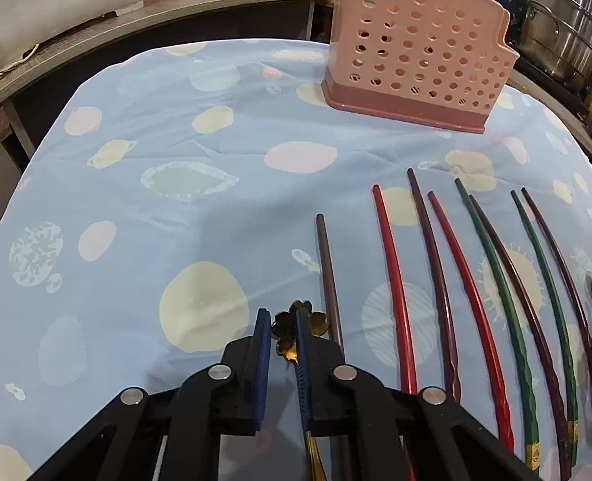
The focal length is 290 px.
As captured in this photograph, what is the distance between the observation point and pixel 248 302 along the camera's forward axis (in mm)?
139

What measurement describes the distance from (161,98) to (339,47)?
16.7cm

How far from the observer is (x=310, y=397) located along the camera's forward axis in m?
0.07

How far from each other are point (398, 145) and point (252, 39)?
237 millimetres

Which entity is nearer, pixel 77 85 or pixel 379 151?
pixel 379 151

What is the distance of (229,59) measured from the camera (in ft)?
0.87

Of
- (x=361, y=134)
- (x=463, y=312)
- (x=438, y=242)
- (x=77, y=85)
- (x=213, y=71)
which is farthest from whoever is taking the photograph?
(x=77, y=85)

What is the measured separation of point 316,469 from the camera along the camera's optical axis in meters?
0.10

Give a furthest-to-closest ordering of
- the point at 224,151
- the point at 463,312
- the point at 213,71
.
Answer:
1. the point at 213,71
2. the point at 224,151
3. the point at 463,312

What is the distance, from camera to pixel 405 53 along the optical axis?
0.19 metres

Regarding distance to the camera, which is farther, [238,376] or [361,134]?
[361,134]

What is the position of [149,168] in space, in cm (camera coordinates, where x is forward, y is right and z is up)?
(18.4, -10.4, 5.2)

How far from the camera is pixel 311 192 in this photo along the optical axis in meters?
0.18

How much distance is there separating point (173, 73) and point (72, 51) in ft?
0.68

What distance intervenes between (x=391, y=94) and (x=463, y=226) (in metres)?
0.13

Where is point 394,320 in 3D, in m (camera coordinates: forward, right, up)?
(0.140, 0.051, -0.041)

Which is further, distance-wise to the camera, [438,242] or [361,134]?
[361,134]

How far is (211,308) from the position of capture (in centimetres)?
13.5

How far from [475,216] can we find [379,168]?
81 millimetres

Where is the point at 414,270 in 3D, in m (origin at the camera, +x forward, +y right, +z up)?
(0.158, 0.069, -0.017)

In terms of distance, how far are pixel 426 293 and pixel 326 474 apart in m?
0.11

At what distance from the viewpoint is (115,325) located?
12.3cm

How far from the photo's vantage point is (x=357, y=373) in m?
0.08
